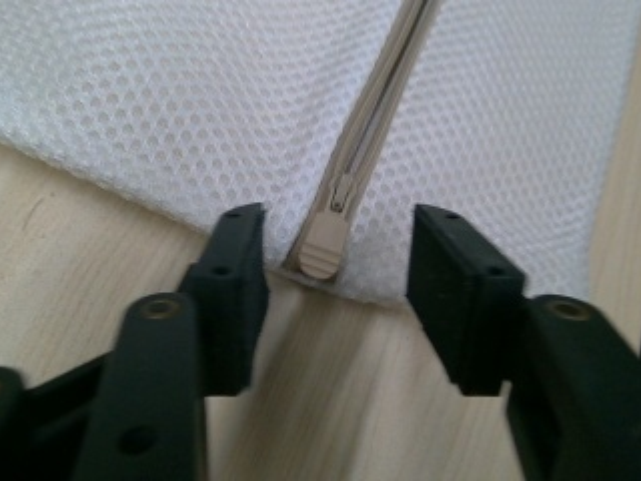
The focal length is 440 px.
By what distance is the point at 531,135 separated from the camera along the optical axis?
15.0 centimetres

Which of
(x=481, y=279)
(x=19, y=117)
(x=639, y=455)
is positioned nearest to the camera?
(x=639, y=455)

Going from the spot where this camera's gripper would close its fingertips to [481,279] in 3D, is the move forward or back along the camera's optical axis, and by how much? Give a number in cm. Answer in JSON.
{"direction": "back", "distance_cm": 3.8}

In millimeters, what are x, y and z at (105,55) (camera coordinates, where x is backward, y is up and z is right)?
(-120, 52, -60)

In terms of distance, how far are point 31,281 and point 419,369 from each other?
10.5 centimetres

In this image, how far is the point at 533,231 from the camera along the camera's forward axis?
0.463ft

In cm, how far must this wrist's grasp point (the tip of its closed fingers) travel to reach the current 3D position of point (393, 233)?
1.4

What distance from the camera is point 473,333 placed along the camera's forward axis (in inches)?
3.01

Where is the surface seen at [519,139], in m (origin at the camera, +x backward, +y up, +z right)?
(-0.149, 0.034, 0.067)

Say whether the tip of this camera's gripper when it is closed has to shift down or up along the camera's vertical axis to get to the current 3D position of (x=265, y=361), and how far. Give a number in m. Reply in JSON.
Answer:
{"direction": "down", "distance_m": 0.030}

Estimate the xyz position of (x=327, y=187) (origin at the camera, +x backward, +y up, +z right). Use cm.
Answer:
(-11.5, 1.4, 0.2)

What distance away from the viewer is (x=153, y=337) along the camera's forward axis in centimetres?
6.3

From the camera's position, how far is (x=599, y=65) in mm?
165

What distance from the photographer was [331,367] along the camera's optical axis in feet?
0.387

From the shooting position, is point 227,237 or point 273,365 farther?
point 273,365

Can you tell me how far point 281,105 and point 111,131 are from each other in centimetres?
4.9

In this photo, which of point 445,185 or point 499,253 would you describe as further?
point 445,185

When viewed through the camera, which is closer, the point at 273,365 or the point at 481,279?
the point at 481,279

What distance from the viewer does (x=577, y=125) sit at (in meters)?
0.156

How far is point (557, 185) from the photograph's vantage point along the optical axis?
0.484ft

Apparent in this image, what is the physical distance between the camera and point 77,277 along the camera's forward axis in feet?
0.359

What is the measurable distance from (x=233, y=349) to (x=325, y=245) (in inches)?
1.53

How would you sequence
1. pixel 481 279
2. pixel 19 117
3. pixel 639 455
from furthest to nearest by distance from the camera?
pixel 19 117 → pixel 481 279 → pixel 639 455

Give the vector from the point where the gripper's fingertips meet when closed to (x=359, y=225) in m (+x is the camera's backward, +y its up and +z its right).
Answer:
(-0.003, 0.006, 0.003)

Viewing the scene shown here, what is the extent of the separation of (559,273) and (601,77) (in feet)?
0.266

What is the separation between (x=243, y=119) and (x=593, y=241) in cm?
12.0

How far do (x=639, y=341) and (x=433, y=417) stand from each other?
0.249 ft
